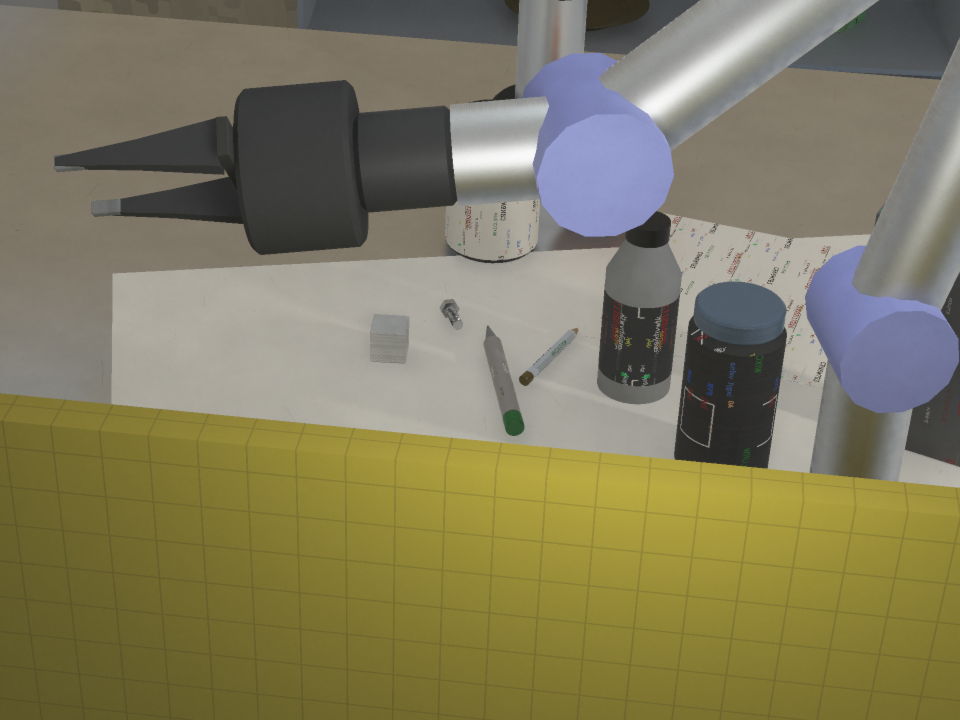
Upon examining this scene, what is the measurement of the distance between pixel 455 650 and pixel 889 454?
0.357 m

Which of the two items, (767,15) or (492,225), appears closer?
(767,15)

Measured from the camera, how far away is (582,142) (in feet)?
2.869

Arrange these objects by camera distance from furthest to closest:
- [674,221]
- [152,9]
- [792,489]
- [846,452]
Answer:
[152,9] > [674,221] > [846,452] > [792,489]

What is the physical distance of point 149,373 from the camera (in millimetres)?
1280

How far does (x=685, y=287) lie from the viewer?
4.612 ft

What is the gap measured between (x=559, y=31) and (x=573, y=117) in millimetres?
683

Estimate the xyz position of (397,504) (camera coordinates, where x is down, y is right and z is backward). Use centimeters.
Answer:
(6.1, -3.5, -76.6)

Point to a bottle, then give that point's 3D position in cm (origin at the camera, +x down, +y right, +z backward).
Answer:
(640, 315), at (-3.0, 10.8, -122.9)

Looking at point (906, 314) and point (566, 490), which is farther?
point (906, 314)

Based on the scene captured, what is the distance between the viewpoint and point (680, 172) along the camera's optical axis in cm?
157.3

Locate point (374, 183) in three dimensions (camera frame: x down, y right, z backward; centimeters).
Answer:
(-8.7, -5.2, -90.0)

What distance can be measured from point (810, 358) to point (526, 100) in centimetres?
48.9

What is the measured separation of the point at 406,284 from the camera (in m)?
1.396

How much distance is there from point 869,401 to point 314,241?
1.077 ft

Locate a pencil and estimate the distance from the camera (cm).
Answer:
(548, 357), 130.1 cm

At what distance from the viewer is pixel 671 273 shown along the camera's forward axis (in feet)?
4.017

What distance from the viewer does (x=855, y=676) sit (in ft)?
2.576

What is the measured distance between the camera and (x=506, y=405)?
1.239 m
